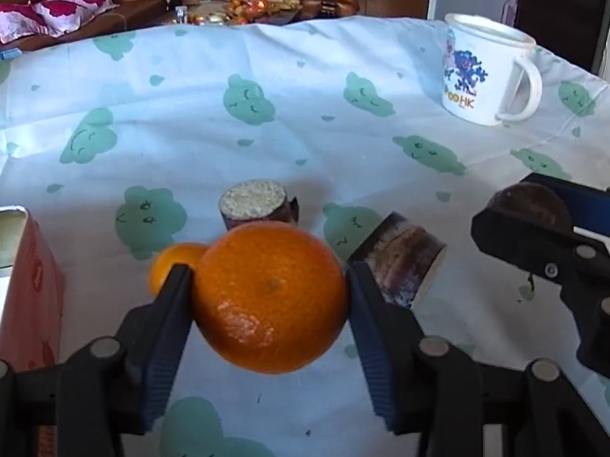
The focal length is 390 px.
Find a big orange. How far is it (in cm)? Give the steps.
Location: (268, 295)
Edge pixels: (193, 297), (347, 297)
Size in the image = 347 - 193 = 154 px
Physical size ≈ 4.3 cm
Distance from the camera = focal length * physical size / size in the image = 390 * 4.3 / 154 = 10.9 cm
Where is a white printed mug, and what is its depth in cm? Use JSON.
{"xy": [488, 53], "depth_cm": 30.7}
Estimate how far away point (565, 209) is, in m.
0.123
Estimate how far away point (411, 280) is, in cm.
16.0
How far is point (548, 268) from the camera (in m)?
0.099
